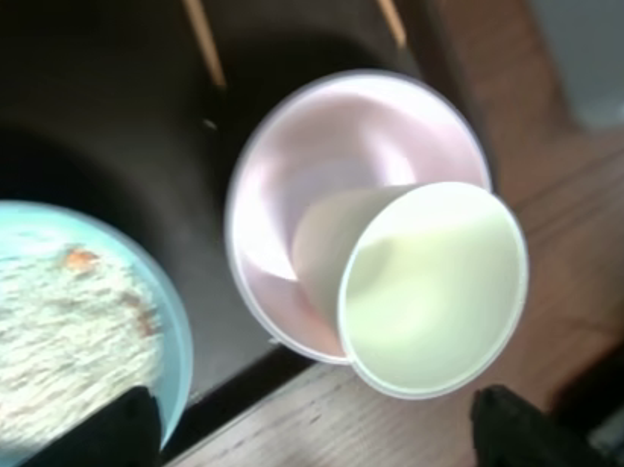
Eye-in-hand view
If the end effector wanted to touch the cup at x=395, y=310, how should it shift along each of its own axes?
right 1.5 in, down 2.2 in, forward 4.5 in

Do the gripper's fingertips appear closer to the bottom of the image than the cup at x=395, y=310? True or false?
true

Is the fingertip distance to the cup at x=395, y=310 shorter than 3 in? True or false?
false

